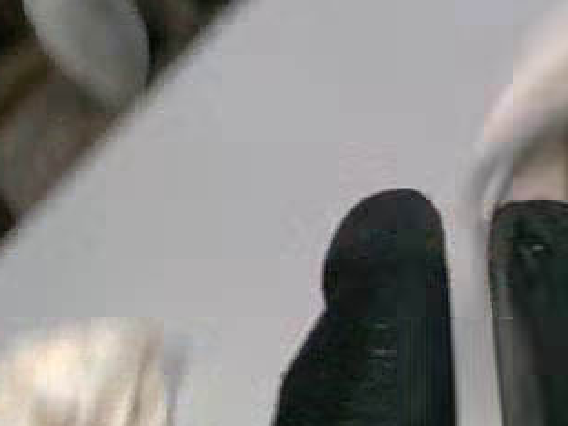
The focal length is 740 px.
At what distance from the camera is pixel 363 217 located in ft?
0.31

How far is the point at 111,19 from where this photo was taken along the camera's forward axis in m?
1.03

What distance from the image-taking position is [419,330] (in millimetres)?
69

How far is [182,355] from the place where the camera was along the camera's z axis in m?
0.39
